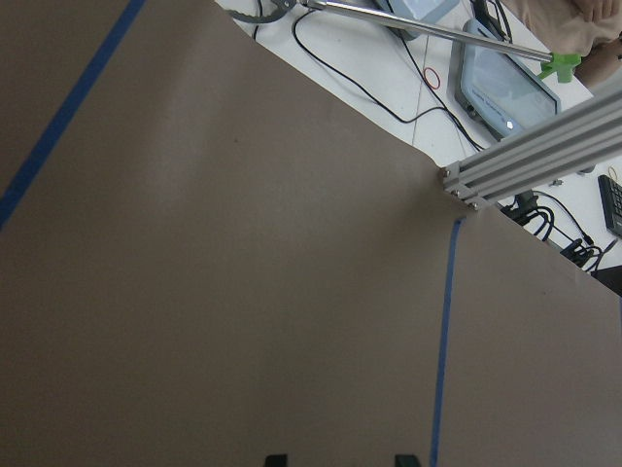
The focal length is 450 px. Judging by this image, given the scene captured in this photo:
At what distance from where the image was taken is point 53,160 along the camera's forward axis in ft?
1.007

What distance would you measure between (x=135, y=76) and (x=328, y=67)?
1.175ft

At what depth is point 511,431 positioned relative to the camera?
0.486 metres

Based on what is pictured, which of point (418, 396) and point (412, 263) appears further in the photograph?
point (412, 263)

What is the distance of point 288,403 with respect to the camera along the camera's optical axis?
0.354 meters

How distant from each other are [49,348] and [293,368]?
0.176 meters

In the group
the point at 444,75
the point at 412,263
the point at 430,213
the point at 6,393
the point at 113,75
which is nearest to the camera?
the point at 6,393

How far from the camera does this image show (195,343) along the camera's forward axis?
327 millimetres

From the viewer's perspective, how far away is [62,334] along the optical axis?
0.281m

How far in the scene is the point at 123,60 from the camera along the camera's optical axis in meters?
0.357

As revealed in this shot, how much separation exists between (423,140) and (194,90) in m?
0.448

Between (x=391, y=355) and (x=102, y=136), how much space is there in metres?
0.308

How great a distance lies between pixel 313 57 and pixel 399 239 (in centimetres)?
32.0

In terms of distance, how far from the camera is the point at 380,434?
1.289 ft

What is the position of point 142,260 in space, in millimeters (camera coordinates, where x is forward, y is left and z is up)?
(322, 120, -17)

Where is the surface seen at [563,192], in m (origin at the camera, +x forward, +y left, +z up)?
(0.955, -0.532, 0.093)

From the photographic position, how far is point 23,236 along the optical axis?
284 millimetres

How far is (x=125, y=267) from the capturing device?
31.4cm

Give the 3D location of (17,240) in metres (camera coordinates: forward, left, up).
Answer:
(0.282, 0.183, -0.003)

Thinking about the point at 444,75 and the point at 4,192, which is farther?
the point at 444,75

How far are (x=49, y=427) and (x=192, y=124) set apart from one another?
240 mm

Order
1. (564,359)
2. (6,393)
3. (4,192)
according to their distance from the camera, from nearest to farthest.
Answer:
(6,393) < (4,192) < (564,359)
